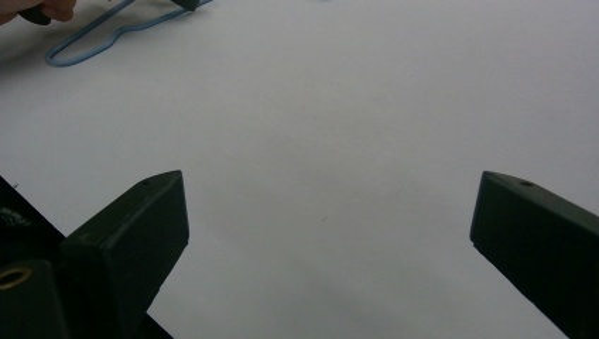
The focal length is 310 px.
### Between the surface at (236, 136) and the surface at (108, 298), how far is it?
I get 17.4 centimetres.

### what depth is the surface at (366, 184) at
Around 19.9 centimetres.

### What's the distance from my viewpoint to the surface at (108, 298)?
Depth: 5.8 centimetres.

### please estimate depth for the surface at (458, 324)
15.6 centimetres, roughly.

